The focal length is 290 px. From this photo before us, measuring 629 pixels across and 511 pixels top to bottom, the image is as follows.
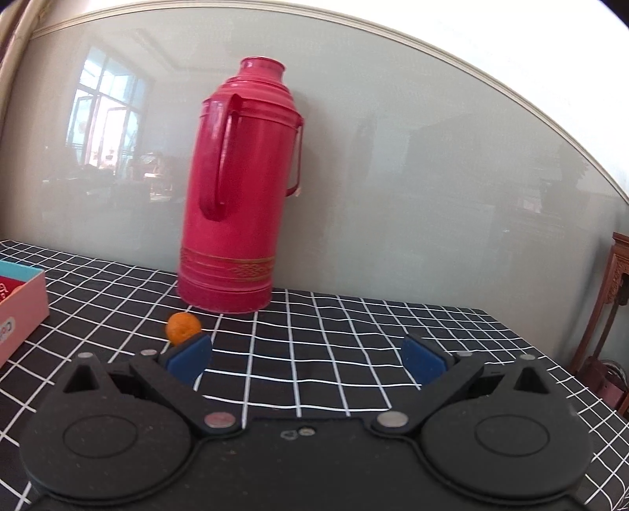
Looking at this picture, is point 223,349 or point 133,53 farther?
point 133,53

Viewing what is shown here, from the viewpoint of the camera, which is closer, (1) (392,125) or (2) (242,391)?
(2) (242,391)

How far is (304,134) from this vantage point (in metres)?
0.470

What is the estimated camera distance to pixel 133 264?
48.3cm

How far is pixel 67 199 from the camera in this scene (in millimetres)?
431

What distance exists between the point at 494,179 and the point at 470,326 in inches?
13.02

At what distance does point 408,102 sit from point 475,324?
0.449 meters

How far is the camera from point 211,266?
0.363 meters

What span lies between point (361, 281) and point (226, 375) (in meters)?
0.350

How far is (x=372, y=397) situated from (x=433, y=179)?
1.423 feet

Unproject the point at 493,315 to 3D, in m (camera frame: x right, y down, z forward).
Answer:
(0.468, 0.125, 0.624)

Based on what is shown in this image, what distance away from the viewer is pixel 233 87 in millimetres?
315

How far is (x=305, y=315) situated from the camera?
422mm

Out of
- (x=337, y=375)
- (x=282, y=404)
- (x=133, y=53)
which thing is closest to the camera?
(x=282, y=404)

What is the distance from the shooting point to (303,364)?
30.2 centimetres

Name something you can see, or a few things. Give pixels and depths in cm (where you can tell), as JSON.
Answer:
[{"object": "carved side table", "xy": [617, 299]}, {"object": "tall red thermos", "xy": [240, 197], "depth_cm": 34.2}]

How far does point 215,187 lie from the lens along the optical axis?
0.309 meters

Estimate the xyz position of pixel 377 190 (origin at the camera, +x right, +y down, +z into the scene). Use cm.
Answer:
(12.6, -13.9, 51.1)
